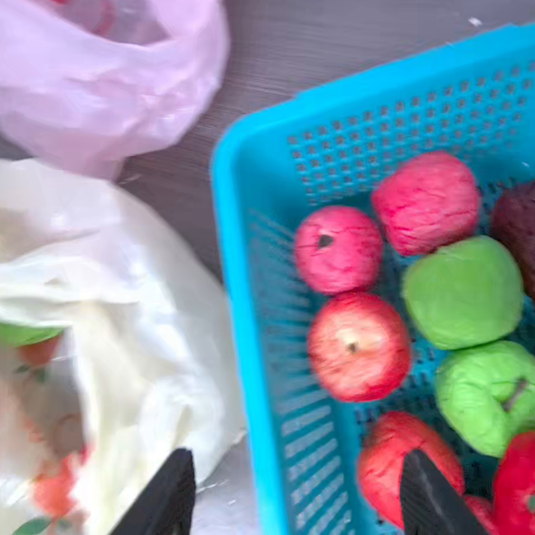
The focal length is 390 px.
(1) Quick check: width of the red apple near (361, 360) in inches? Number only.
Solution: 2.6
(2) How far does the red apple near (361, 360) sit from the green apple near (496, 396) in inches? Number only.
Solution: 3.2
